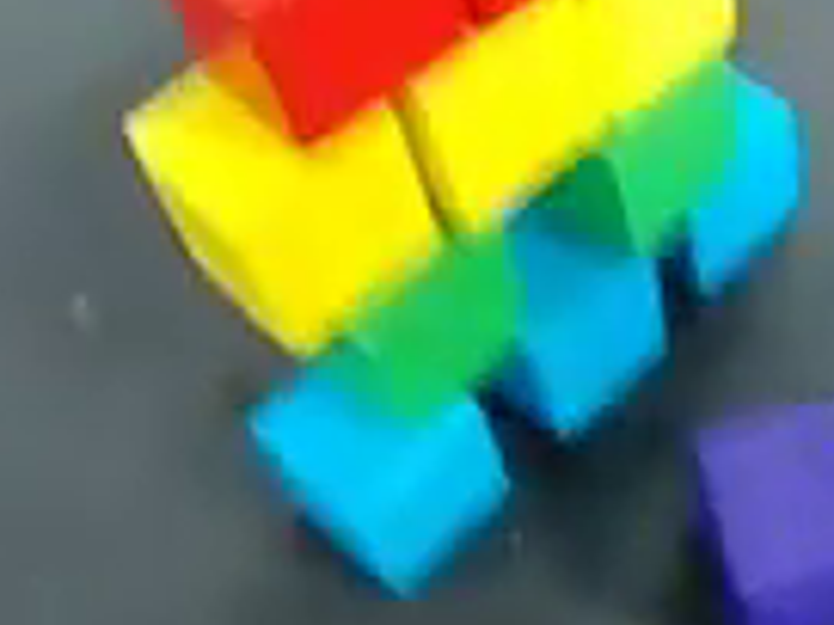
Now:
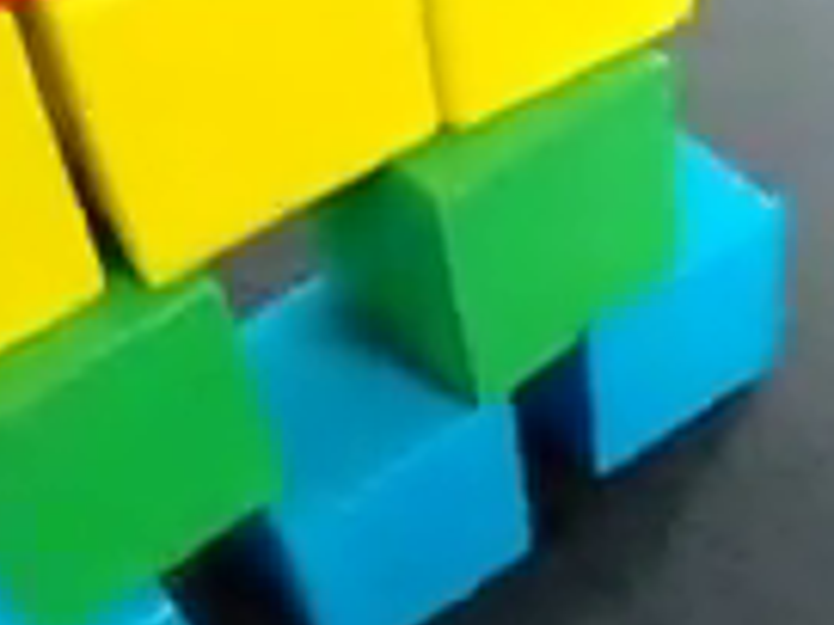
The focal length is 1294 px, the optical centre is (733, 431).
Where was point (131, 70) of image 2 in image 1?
[455, 119]
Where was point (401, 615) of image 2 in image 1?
[594, 393]
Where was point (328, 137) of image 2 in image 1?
[553, 136]
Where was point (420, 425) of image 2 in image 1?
[599, 277]
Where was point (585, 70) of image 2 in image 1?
[684, 73]
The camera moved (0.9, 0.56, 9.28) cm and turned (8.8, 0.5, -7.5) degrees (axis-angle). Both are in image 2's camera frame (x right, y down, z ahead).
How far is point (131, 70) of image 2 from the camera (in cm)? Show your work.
In image 1: (455, 119)
Lens distortion: too large to triangulate
Depth: about 8.6 cm
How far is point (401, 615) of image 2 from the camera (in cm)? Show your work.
In image 1: (594, 393)
Lens distortion: too large to triangulate
Depth: about 14.7 cm
